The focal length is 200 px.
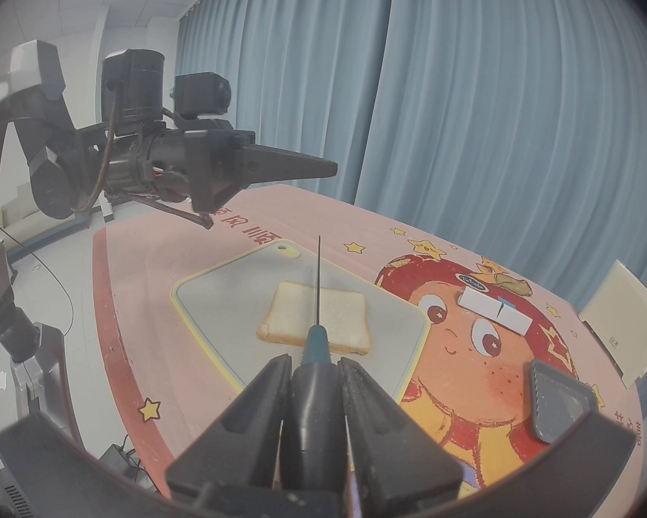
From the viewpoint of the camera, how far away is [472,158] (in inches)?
26.87

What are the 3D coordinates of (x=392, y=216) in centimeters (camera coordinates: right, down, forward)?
(34.9, -21.3, 97.9)

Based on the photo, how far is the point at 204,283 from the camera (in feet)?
0.724

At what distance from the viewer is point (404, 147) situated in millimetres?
830

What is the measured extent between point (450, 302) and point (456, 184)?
755 mm

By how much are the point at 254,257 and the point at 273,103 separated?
1402 mm

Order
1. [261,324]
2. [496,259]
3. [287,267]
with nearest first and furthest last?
[261,324] → [287,267] → [496,259]

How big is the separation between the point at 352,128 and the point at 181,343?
42.73 inches

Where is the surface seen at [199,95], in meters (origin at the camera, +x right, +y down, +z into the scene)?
(-0.085, -0.113, 0.099)

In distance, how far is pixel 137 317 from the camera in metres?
0.158

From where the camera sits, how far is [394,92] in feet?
2.406

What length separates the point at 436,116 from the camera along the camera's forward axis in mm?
715

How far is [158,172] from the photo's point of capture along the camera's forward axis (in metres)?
0.110

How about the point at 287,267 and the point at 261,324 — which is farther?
the point at 287,267

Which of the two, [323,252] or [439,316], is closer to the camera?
[439,316]

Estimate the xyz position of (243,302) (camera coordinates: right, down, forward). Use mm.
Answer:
(-86, 47, 206)

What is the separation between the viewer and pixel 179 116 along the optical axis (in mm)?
105

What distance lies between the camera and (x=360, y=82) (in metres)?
0.770

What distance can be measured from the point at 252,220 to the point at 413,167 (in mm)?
800

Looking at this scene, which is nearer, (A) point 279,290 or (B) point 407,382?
(B) point 407,382

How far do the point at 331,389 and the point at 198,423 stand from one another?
0.117 m

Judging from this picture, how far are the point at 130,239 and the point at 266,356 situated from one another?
1.130 feet

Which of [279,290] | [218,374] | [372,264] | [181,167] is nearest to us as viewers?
[181,167]
